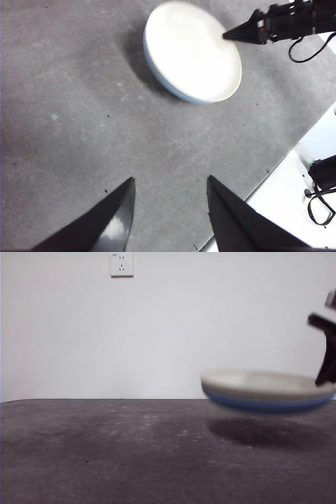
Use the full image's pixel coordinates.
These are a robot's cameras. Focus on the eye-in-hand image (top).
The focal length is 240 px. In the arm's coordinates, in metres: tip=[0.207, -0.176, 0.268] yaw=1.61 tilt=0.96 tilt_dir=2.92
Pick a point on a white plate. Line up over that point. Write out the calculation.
White plate: pixel (192, 50)
Where the gripper would land: (109, 240)
Offset right in the image ≈ 0.111 m
Offset up in the image ≈ 0.346 m
Image right, in the arm's axes = (cos(yaw), sin(yaw)) = (cos(1.61), sin(1.61)) = (-0.039, 0.999)
Image up, in the arm's axes = (-sin(yaw), cos(yaw)) = (-0.999, -0.039)
Move = offset right × image right + offset up × image up = 0.111 × (-0.039, 0.999) + 0.346 × (-0.999, -0.039) = (-0.350, 0.097) m
Target = tip + move = (0.207, -0.176) + (-0.350, 0.097) = (-0.143, -0.079) m
Length of the move = √((-0.350)² + 0.097²) = 0.363 m
Lined up before moving (within 0.02 m)? 0.363 ≥ 0.02, so no
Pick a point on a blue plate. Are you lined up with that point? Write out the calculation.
Blue plate: pixel (174, 92)
Where the gripper would land: (109, 240)
Offset right in the image ≈ 0.076 m
Offset up in the image ≈ 0.238 m
Image right, in the arm's axes = (cos(yaw), sin(yaw)) = (cos(1.61), sin(1.61)) = (-0.039, 0.999)
Image up, in the arm's axes = (-sin(yaw), cos(yaw)) = (-0.999, -0.039)
Move = offset right × image right + offset up × image up = 0.076 × (-0.039, 0.999) + 0.238 × (-0.999, -0.039) = (-0.241, 0.067) m
Target = tip + move = (0.207, -0.176) + (-0.241, 0.067) = (-0.034, -0.109) m
Length of the move = √((-0.241)² + 0.067²) = 0.250 m
Lined up (within 0.02 m)? 0.250 ≥ 0.02, so no
